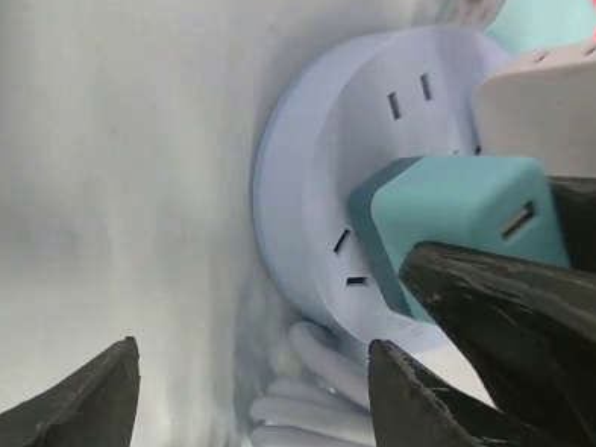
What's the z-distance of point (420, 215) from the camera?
Around 135 millimeters
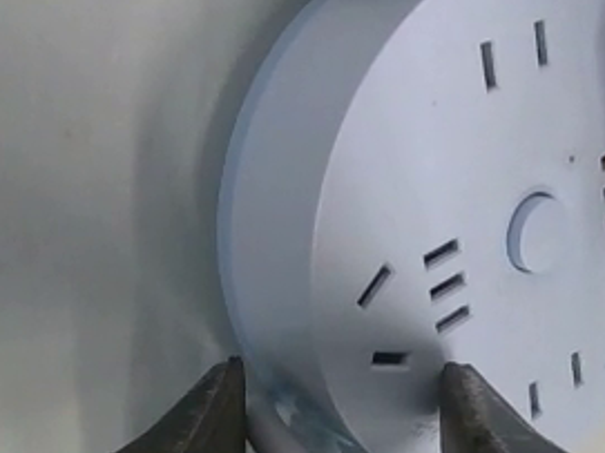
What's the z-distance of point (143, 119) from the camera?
Around 147 millimeters
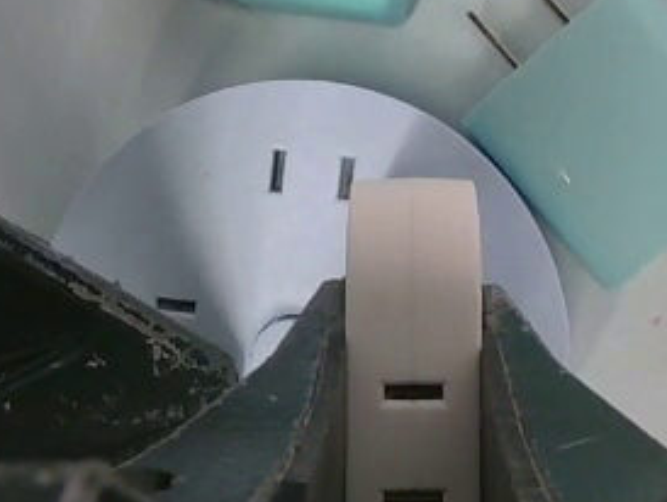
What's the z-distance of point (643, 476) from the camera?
Around 76 millimeters
